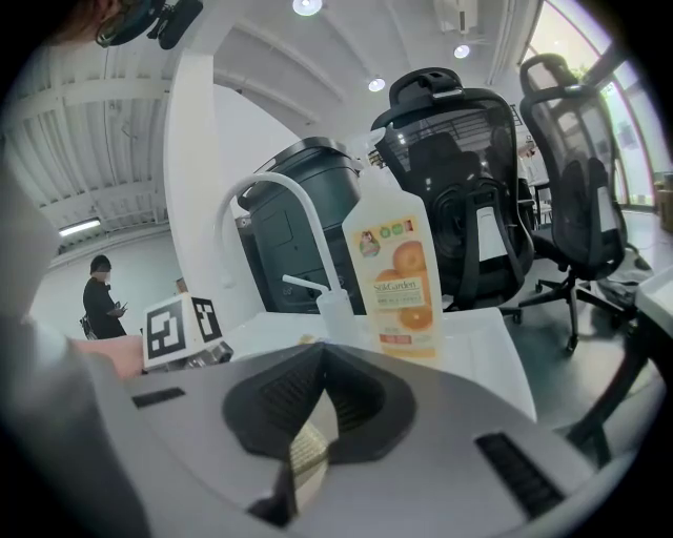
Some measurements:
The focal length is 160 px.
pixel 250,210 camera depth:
651 mm
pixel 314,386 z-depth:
90 mm
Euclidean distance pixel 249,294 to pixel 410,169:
755 mm
